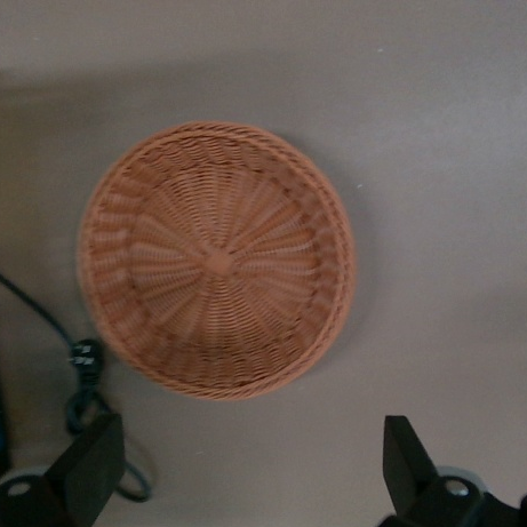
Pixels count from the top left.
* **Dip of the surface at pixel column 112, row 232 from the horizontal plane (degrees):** 56 degrees
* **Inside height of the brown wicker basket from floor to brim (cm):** 4.5 centimeters
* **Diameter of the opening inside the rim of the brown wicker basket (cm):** 27.3 centimeters
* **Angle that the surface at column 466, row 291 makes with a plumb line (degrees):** 90 degrees
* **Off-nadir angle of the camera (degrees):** 11 degrees
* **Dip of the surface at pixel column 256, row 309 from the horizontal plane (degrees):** 1 degree
